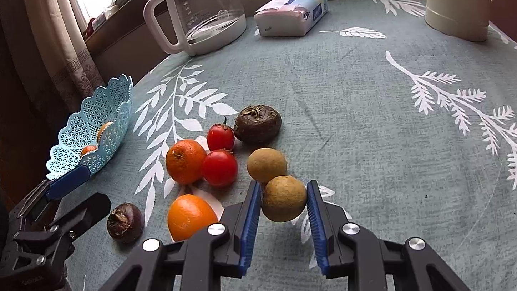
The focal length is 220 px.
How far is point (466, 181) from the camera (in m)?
0.115
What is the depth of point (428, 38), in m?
0.244
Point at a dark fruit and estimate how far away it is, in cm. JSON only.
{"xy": [258, 123], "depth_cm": 18.6}
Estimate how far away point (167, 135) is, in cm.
24.4
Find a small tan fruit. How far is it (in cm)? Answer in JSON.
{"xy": [266, 164], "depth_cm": 15.3}
